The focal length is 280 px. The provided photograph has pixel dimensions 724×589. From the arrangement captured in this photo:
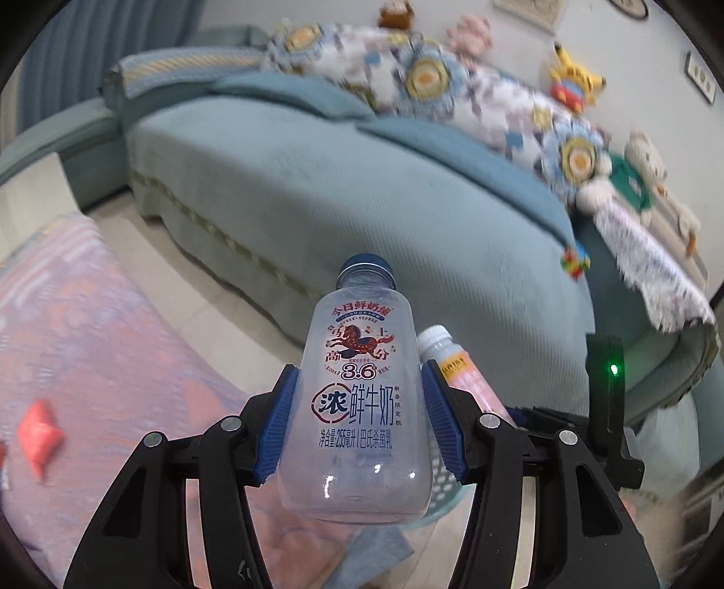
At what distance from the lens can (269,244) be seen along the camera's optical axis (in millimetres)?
533

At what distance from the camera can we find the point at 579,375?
36.8 centimetres

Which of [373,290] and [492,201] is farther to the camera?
[492,201]

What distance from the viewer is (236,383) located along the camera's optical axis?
58.4cm

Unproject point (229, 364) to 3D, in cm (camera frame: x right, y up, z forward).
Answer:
(-32.0, -15.7, 60.6)

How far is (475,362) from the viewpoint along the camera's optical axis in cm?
45.9

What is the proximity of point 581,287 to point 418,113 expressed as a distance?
27.94 inches

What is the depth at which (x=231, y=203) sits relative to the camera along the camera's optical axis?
52.3 cm

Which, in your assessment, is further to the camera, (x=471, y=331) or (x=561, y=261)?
(x=561, y=261)

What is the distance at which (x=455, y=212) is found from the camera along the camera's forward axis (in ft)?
1.59

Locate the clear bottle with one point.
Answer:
[357, 407]

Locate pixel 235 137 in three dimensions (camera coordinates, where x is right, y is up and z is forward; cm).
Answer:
(-28.5, 36.3, 50.2)

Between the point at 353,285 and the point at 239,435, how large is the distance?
9.9 cm

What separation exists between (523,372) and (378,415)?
435 mm

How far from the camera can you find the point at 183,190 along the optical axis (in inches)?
23.07

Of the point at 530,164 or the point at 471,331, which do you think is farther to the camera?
the point at 530,164

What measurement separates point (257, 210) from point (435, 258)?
1.134 ft

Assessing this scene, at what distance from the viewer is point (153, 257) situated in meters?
0.73
